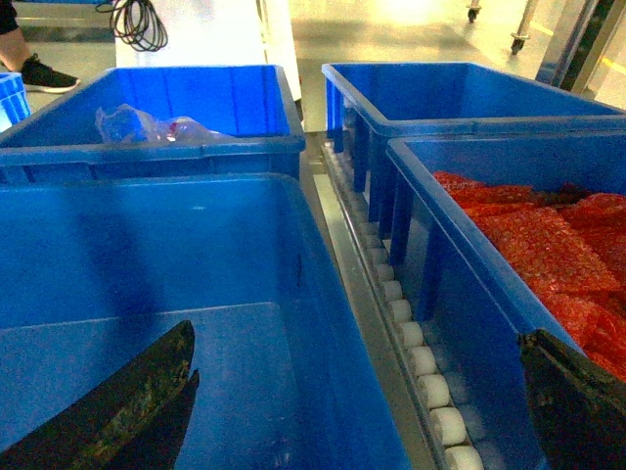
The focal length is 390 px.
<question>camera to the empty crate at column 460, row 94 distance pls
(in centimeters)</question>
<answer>88.8 cm</answer>
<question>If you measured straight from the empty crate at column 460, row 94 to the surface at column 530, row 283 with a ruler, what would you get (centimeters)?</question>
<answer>66.8 cm</answer>
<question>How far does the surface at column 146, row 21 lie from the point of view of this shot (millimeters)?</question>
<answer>1027 mm</answer>
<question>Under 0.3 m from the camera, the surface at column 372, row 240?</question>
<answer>No</answer>
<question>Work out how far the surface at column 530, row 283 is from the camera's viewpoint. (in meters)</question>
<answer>0.350 m</answer>
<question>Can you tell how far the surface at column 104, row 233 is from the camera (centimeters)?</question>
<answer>36.5 cm</answer>
